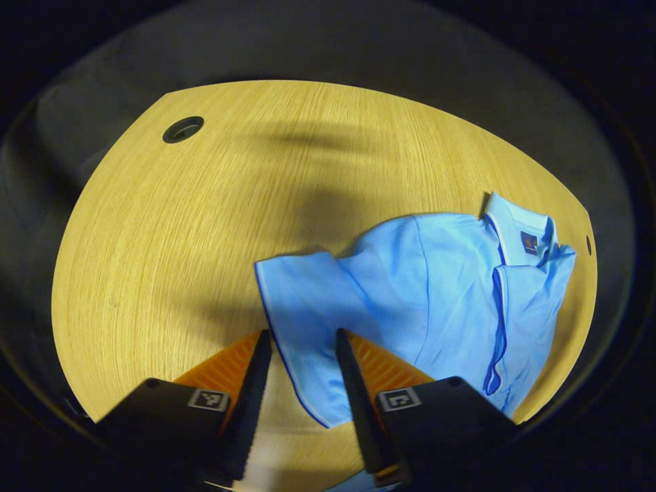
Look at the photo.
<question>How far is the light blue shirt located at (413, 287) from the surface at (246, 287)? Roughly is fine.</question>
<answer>roughly 5 inches</answer>
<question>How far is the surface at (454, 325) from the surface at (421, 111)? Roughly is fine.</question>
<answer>roughly 12 inches</answer>
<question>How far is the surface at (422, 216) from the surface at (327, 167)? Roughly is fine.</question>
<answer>roughly 4 inches</answer>
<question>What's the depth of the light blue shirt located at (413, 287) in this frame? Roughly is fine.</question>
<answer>roughly 6 inches</answer>
